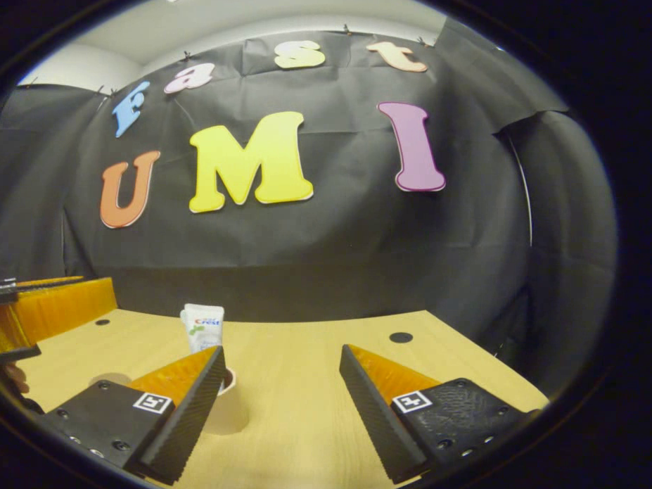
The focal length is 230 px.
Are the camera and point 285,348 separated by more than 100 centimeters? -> no
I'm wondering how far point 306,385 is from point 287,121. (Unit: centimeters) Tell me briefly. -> The actual distance between point 287,121 and point 306,385 is close to 72.4 centimeters.
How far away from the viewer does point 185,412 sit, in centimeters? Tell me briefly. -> The range from the camera to point 185,412 is 5.2 centimeters.
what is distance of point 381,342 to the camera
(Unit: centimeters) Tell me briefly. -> From the lens, point 381,342 is about 42.4 centimeters away.
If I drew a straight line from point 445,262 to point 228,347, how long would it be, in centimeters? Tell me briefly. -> From point 445,262 to point 228,347 it is 58.6 centimeters.
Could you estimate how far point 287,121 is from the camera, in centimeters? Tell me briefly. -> The estimated depth of point 287,121 from the camera is 56.9 centimeters.
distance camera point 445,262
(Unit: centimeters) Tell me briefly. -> The estimated depth of point 445,262 from the camera is 55.8 centimeters.
